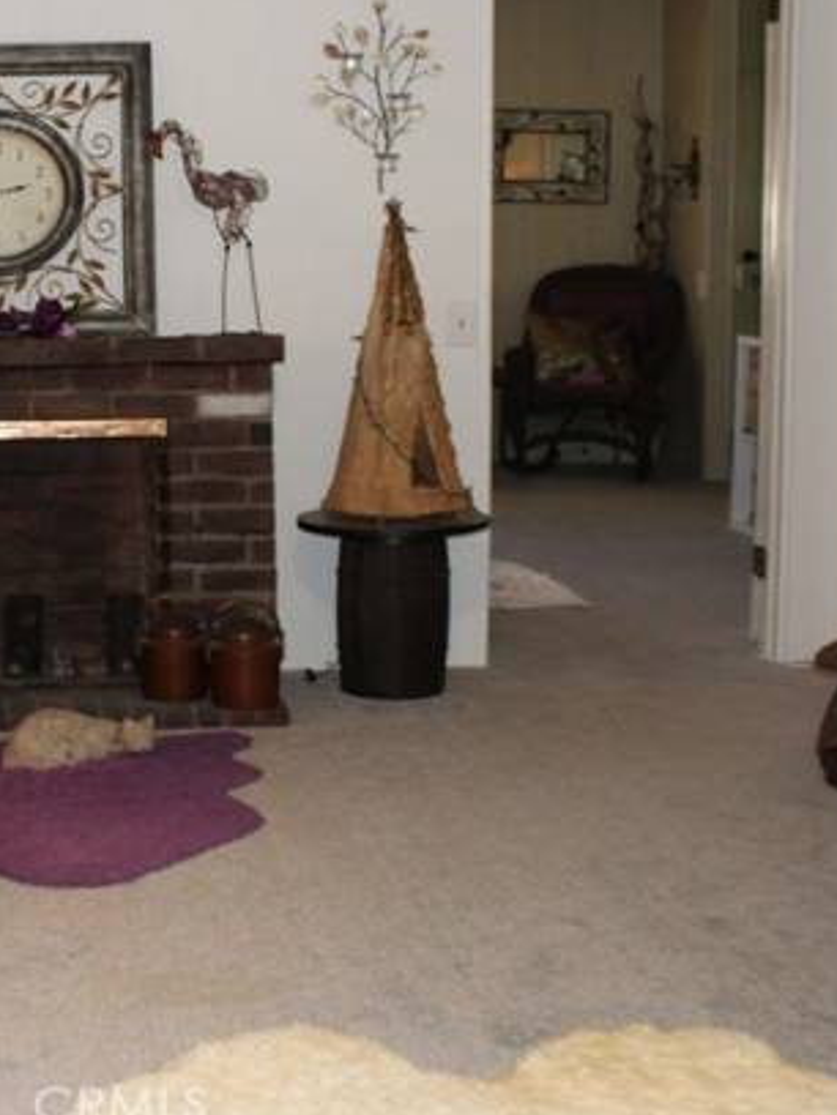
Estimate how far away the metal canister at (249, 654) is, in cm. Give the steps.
Edge pixels: (245, 604), (245, 717)
Real size ≈ 29.2 cm
Size in pixels = 717 - 604 = 113 px
Focal length ≈ 2060 px
Depth = focal length · real size / size in pixels = 2060 · 29.2 / 113 = 532.3 cm
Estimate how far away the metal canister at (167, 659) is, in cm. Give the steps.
Edge pixels: (170, 602), (170, 705)
Real size ≈ 26.8 cm
Size in pixels = 705 - 602 = 103 px
Depth = focal length · real size / size in pixels = 2060 · 26.8 / 103 = 536.0 cm
